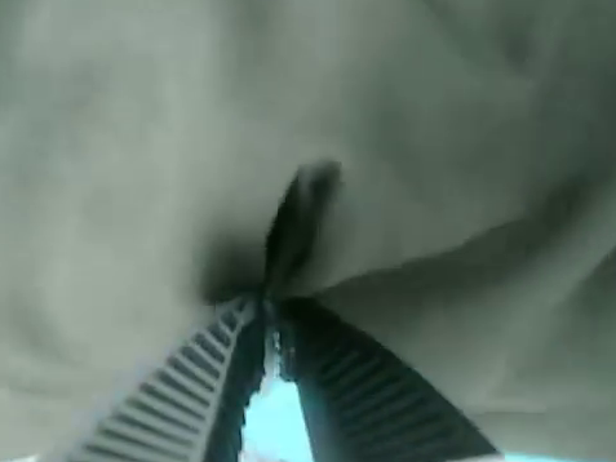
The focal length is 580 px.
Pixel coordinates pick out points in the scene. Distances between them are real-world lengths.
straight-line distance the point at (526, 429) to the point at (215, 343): 9.5 centimetres.
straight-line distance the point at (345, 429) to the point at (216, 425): 2.2 centimetres.
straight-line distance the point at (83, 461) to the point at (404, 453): 4.9 centimetres.
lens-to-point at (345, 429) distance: 10.1 centimetres.
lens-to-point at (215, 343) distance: 11.8 centimetres.
